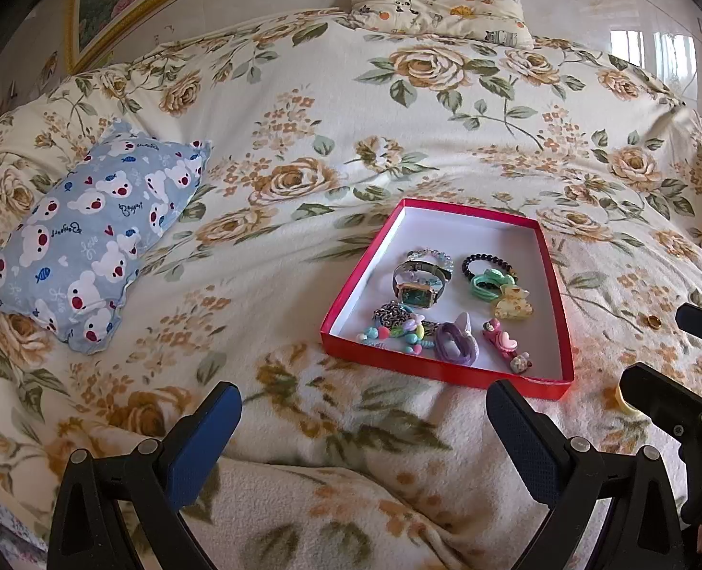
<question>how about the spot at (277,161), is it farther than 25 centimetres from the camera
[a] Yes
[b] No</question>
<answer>a</answer>
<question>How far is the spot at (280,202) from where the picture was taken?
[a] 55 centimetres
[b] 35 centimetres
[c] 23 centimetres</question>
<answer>a</answer>
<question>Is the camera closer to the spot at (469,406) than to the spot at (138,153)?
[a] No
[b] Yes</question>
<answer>b</answer>
